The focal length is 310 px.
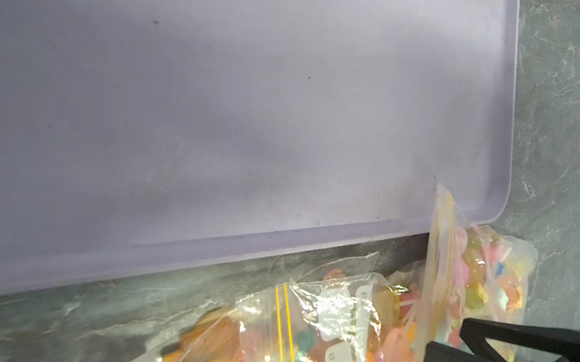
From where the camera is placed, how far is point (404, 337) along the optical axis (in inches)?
7.29

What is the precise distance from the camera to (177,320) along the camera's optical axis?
0.15 meters

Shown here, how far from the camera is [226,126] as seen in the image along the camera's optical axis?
0.16 meters

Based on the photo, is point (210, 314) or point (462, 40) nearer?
point (210, 314)

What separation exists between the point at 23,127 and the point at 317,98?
12.7 cm

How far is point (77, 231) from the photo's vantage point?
136 mm

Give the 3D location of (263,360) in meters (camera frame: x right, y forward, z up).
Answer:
(-0.012, 0.145, -0.080)

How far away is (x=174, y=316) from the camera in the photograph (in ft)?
0.50

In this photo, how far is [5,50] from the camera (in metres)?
0.13

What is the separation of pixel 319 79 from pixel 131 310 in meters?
0.14

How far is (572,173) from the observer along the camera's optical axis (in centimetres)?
36.1

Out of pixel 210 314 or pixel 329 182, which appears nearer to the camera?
pixel 210 314

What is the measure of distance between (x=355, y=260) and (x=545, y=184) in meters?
0.29

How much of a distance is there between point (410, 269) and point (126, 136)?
18.3 centimetres

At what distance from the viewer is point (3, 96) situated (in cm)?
12.8

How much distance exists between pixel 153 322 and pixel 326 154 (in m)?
0.12

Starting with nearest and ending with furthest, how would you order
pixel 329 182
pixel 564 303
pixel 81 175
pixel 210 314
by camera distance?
1. pixel 81 175
2. pixel 210 314
3. pixel 329 182
4. pixel 564 303

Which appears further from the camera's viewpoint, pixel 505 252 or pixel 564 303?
pixel 564 303

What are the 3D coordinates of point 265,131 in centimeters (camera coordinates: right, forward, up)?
(-1.1, 17.0, 2.4)

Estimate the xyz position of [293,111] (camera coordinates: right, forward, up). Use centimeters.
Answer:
(0.4, 17.7, 3.6)

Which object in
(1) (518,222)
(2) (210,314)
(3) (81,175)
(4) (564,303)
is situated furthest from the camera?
(4) (564,303)

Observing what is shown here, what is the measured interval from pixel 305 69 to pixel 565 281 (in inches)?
17.64

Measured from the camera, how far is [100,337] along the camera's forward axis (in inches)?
5.56
